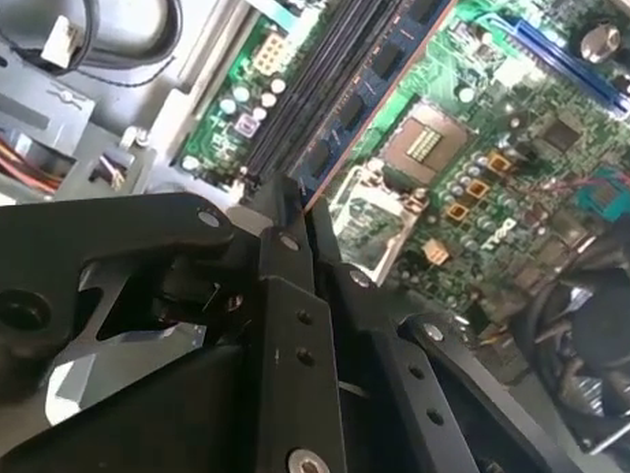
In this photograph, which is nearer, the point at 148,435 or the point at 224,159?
the point at 148,435

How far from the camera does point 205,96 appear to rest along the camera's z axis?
300 millimetres

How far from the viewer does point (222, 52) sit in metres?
0.288

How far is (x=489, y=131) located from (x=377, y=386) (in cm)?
26.3

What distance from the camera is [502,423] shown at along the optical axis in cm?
9.6

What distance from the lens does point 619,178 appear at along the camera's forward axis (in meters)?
0.332

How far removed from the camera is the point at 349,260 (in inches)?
13.52

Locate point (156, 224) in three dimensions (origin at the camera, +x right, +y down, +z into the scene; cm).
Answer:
(-2.8, -0.2, 9.5)

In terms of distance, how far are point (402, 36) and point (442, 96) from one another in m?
0.170

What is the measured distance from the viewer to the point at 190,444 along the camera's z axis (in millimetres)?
67

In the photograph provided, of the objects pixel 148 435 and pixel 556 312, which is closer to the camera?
pixel 148 435

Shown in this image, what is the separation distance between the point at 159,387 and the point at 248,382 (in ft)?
0.042

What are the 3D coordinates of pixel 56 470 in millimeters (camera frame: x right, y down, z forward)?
(-27, 25, 55)

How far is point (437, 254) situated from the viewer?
0.350 meters

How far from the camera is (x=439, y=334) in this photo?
0.115m

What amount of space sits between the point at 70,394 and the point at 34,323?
162 millimetres

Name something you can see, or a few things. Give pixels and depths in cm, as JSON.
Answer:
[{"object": "ram", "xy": [390, 55], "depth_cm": 14.5}]

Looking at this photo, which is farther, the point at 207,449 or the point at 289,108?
the point at 289,108
